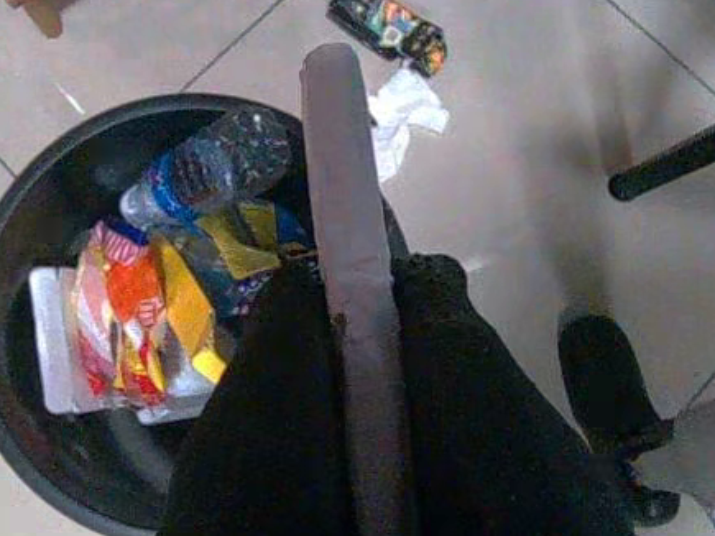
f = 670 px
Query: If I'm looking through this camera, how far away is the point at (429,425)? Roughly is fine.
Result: Around 7 centimeters.
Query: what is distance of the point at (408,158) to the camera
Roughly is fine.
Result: 66 centimeters from the camera.
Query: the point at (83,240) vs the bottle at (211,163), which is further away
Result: The point at (83,240) is farther.
